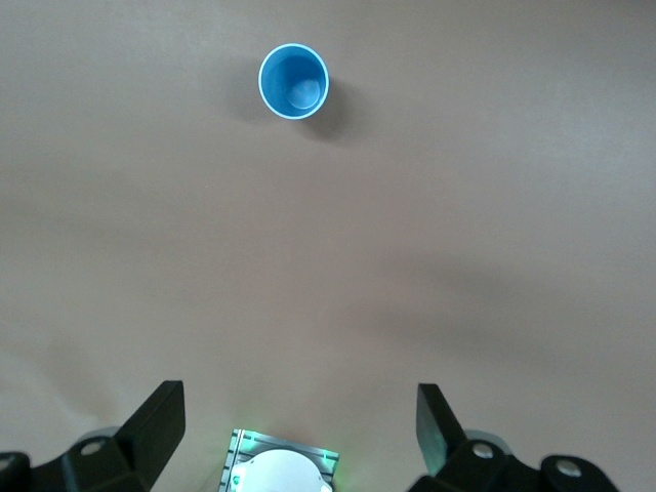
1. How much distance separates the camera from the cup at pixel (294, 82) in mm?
537 mm
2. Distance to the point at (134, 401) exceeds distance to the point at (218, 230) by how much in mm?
93 mm
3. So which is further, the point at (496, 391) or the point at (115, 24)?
the point at (496, 391)
